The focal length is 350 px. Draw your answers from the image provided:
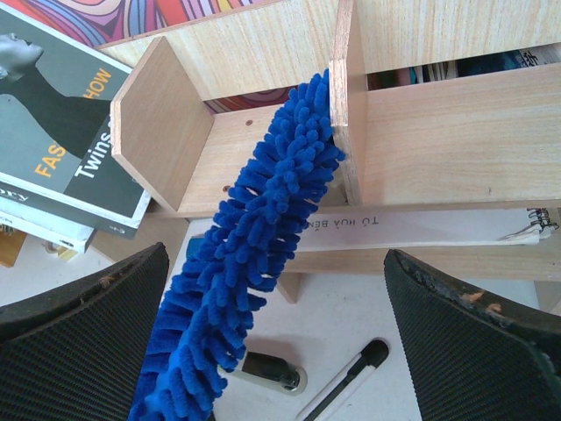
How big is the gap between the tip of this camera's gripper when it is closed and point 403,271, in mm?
52

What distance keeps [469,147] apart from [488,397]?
25.0 centimetres

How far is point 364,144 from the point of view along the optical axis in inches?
11.85

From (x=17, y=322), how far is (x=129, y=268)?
0.048 metres

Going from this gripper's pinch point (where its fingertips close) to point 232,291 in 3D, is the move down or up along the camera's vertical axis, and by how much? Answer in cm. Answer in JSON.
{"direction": "down", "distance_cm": 2.8}

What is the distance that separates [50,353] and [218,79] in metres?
0.346

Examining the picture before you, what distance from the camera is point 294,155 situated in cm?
22.4

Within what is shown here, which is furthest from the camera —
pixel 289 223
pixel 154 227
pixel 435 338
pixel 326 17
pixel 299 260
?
pixel 154 227

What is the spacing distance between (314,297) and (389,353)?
129 millimetres

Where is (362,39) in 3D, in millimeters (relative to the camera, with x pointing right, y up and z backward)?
(73, 155, -305)

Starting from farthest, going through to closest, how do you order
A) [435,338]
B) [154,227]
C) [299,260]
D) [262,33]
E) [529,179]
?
[154,227], [299,260], [262,33], [529,179], [435,338]

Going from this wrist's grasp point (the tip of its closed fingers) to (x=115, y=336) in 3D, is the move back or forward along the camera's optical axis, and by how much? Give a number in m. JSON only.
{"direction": "back", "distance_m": 0.047}

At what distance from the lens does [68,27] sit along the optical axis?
2.002ft

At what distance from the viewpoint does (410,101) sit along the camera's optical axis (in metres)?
0.332

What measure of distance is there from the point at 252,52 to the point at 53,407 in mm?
329

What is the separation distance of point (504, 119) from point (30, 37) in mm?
441

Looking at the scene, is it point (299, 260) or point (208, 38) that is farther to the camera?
point (299, 260)

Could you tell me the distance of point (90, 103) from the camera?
13.41 inches

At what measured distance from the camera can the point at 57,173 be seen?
0.304 meters

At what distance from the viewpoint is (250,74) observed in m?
0.360

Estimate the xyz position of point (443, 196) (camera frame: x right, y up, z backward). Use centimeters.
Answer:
(12.6, 1.4, -26.5)

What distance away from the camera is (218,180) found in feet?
1.179

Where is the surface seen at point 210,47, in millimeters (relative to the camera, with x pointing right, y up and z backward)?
(-68, 164, -341)

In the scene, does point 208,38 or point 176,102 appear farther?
point 176,102

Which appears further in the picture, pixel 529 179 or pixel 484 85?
pixel 484 85

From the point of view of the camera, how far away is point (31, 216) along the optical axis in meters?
0.318

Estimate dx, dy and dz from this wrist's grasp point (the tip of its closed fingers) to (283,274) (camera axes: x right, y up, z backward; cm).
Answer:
(0.7, -6.6, -32.6)
